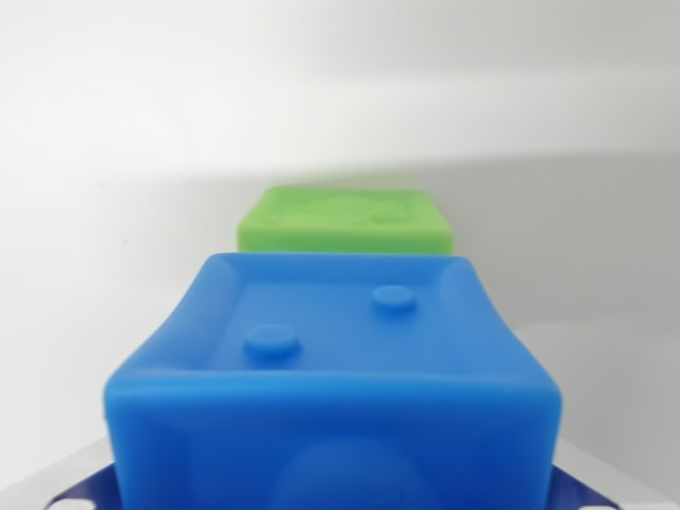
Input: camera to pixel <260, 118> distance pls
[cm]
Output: 16.9
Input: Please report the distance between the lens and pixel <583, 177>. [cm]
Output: 17.4
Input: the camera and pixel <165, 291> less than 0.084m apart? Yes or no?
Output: no
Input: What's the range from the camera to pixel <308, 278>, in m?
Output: 0.101
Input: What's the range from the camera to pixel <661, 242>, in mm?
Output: 180
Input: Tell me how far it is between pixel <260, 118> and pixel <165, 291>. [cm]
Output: 6.8
